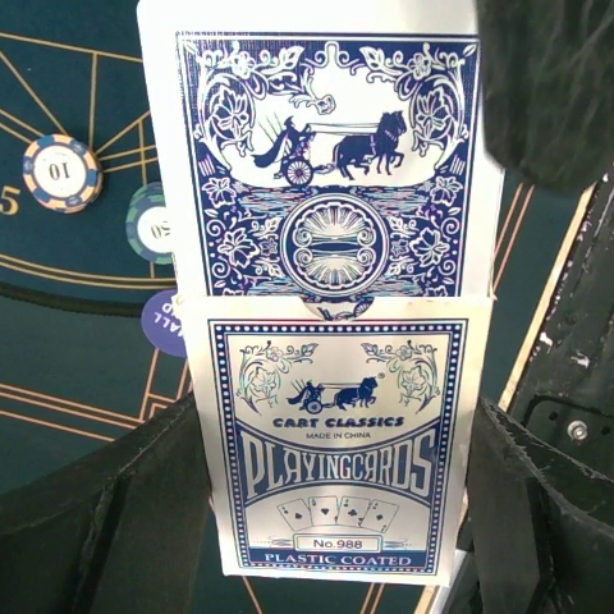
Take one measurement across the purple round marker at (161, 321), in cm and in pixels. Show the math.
True size ~ 3.9 cm
Endpoints: (156, 294), (167, 353)
Apparent size = sqrt((167 - 156)**2 + (353 - 294)**2) = 60 px
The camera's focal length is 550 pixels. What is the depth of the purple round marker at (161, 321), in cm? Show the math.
Depth = focal length * true size / apparent size = 550 * 3.9 / 60 = 35.8 cm
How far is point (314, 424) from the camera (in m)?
0.122
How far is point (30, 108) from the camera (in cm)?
31.0
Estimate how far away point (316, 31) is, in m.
0.091
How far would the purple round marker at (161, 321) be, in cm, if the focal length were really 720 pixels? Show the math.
Depth = focal length * true size / apparent size = 720 * 3.9 / 60 = 46.8 cm
